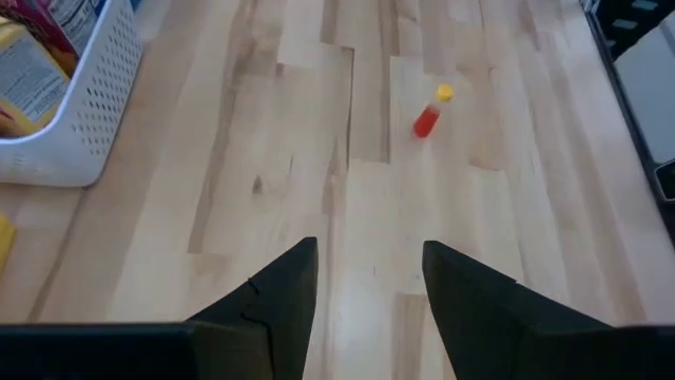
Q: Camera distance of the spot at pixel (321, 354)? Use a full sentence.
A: In camera coordinates, the spot at pixel (321, 354) has a depth of 26.6 centimetres.
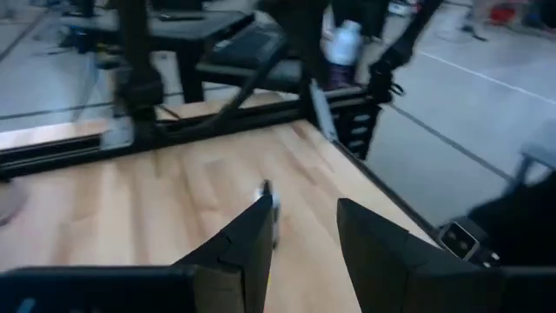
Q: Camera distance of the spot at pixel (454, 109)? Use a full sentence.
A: In camera coordinates, the spot at pixel (454, 109) has a depth of 254.5 centimetres.
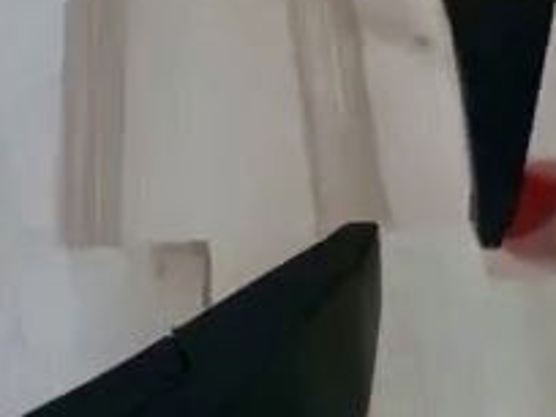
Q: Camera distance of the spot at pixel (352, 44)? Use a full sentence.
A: In camera coordinates, the spot at pixel (352, 44) has a depth of 32.0 centimetres.
